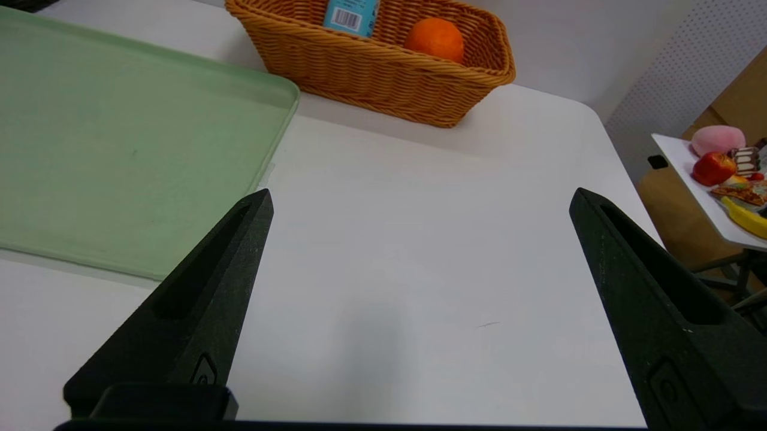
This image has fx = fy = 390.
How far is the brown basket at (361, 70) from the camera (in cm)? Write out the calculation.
Real size ~ 26.7 cm
Opposite edges: (265, 63), (513, 63)
Apparent size = 513 - 265 = 248 px
Depth = focal length * real size / apparent size = 390 * 26.7 / 248 = 42.0 cm
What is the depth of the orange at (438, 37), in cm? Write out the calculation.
Real size ~ 6.2 cm
Opposite edges: (410, 30), (463, 44)
Apparent size = sqrt((463 - 410)**2 + (44 - 30)**2) = 55 px
Depth = focal length * real size / apparent size = 390 * 6.2 / 55 = 44.0 cm
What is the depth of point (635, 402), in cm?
27.1
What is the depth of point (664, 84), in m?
1.229
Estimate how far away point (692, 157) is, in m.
1.078
